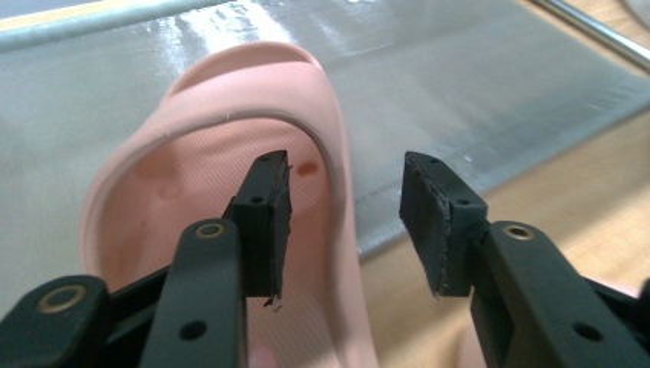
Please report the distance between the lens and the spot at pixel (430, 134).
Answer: 0.210 m
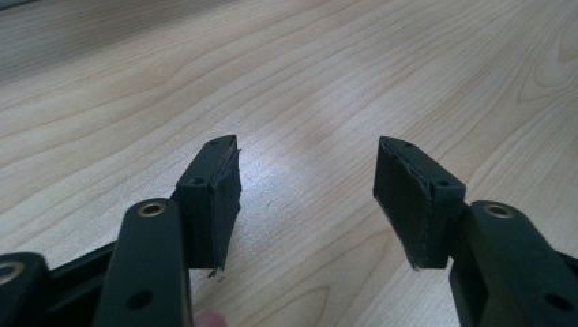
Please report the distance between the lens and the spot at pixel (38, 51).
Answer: 0.139 m
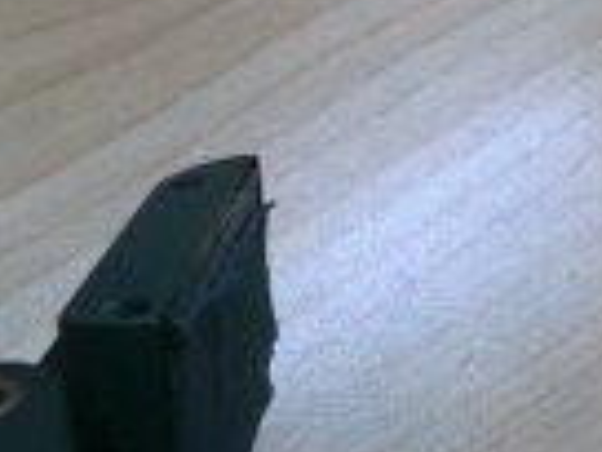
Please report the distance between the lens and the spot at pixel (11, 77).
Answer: 0.155 m
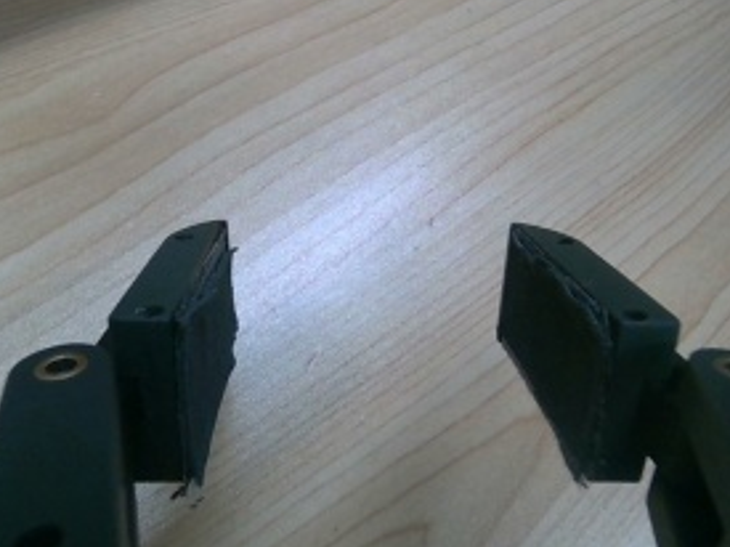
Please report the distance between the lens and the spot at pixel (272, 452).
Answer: 0.118 m
